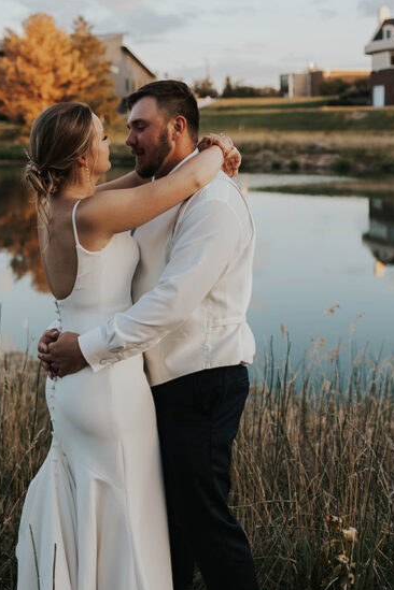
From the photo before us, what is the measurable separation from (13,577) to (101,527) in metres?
0.91

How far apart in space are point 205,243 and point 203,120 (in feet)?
154

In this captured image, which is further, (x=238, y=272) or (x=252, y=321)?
(x=252, y=321)

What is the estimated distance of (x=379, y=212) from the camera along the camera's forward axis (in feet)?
80.5

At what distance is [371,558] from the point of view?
10.2 feet

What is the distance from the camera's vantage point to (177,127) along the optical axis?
2.94m

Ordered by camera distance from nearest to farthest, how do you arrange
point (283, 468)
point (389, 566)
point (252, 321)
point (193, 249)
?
point (193, 249)
point (389, 566)
point (283, 468)
point (252, 321)

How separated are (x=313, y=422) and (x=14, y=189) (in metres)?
27.7

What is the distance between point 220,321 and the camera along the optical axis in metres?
2.90

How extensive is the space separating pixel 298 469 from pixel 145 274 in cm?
157

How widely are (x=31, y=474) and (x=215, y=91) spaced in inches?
2998

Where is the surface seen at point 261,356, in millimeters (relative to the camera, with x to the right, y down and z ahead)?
(664, 630, 8744)

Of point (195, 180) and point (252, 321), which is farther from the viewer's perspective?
point (252, 321)

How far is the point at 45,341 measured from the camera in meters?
2.89

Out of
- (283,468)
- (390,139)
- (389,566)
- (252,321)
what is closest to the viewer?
(389,566)

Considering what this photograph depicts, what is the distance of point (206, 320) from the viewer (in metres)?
2.88

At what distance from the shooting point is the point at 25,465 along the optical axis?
4.32 meters

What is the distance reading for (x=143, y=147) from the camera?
2941 millimetres

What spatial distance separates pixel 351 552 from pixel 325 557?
0.13 metres

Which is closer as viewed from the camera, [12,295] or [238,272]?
[238,272]

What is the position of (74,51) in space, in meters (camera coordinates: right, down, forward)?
(-6.70, -13.42, 44.08)

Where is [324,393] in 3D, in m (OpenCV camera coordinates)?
(0.90, 0.69, 5.99)

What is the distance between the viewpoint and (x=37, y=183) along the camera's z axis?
2795mm
